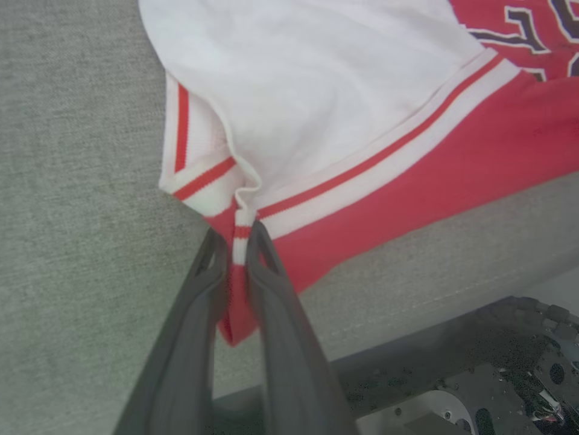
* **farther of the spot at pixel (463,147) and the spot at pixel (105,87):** the spot at pixel (463,147)
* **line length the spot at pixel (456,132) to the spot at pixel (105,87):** 15.2 centimeters
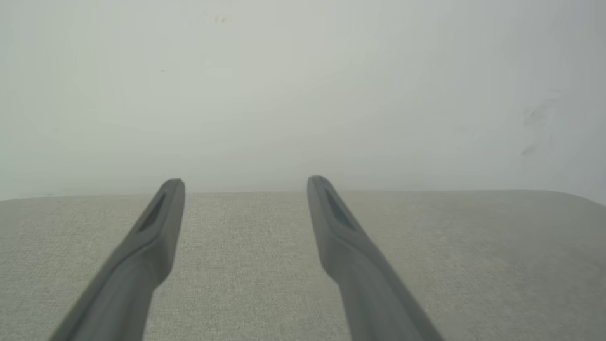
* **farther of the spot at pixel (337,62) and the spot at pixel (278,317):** the spot at pixel (337,62)
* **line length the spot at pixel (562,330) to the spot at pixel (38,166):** 82.3 centimeters
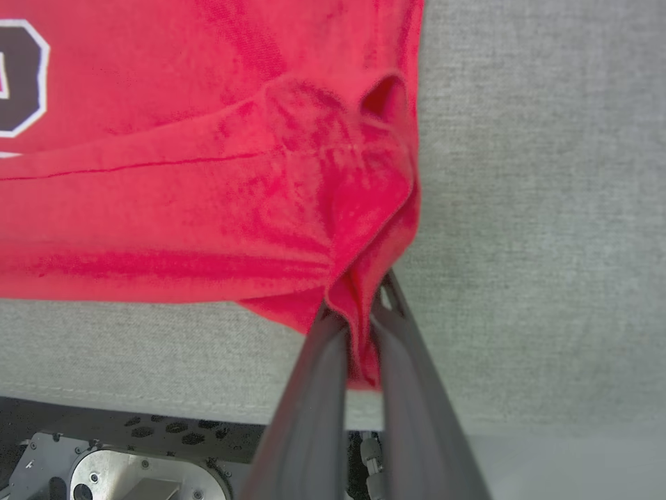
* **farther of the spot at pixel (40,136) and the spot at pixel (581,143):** the spot at pixel (40,136)
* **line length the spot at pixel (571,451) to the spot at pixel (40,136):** 22.9 centimeters
